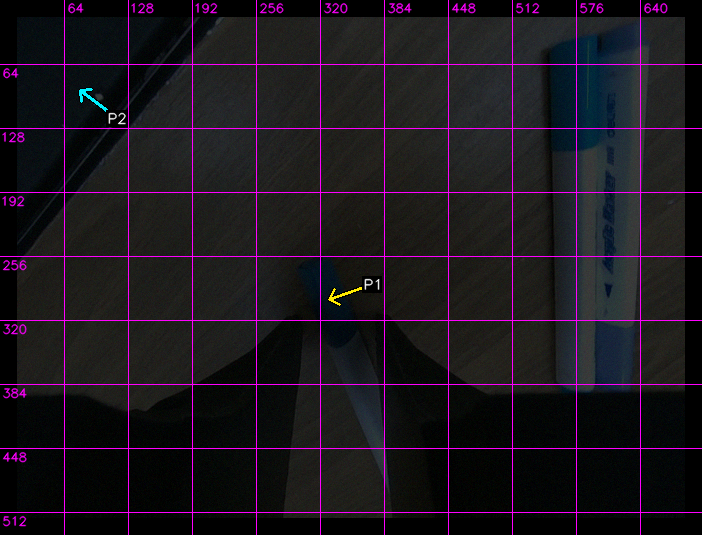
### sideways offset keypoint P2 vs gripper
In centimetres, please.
8 centimetres left.

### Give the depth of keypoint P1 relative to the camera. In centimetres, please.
About 14 centimetres.

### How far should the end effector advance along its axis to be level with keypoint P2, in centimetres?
About 5 centimetres.

